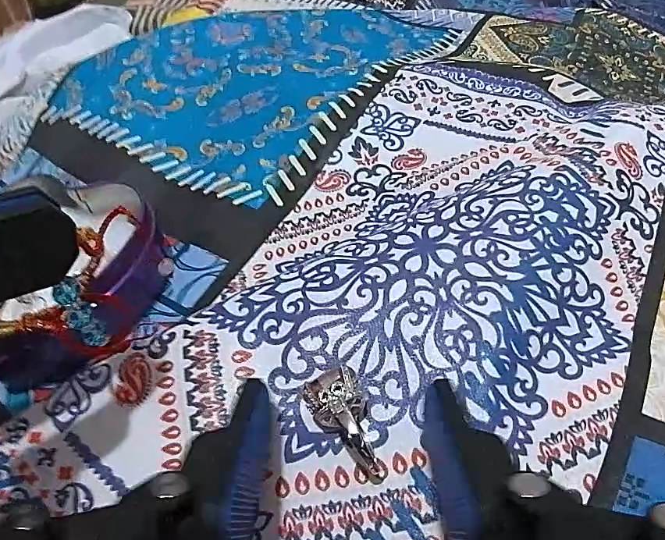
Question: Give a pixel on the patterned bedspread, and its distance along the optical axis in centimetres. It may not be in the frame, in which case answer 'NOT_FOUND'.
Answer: [512, 244], 14.4 cm

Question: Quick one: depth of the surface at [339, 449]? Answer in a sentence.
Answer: The depth of the surface at [339, 449] is 11.7 cm.

